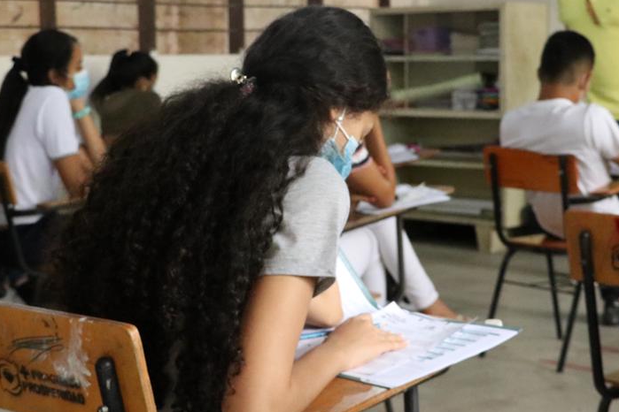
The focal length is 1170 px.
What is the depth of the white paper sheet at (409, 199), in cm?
342.4
